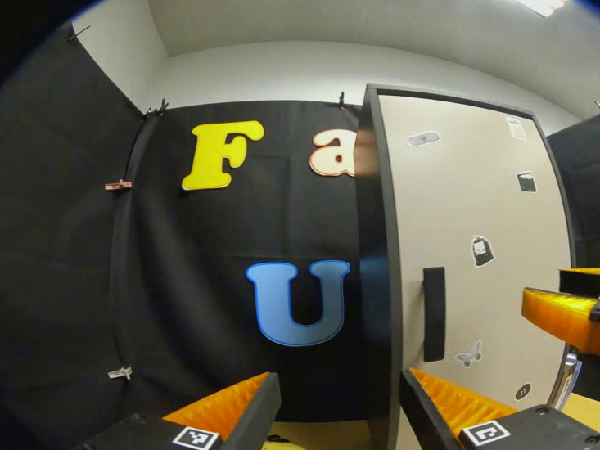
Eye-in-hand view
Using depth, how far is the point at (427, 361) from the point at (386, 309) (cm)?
10.7
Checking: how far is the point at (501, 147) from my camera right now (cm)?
34.6
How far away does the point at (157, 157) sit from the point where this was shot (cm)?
90.1
